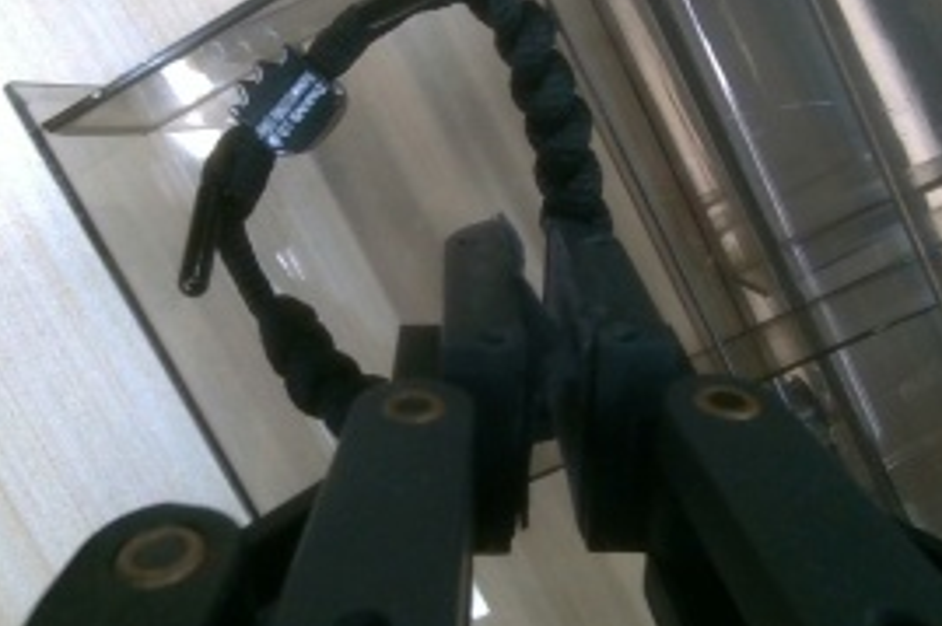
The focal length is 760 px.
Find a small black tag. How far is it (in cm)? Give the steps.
Pixel: (292, 110)
Edges: (255, 73), (323, 134)
Apparent size = sqrt((323 - 255)**2 + (134 - 73)**2) = 91 px
Physical size ~ 1.1 cm
Depth = focal length * physical size / apparent size = 760 * 1.1 / 91 = 9.2 cm
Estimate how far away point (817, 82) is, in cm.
14.9
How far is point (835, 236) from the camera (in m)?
0.15
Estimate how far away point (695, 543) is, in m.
0.07
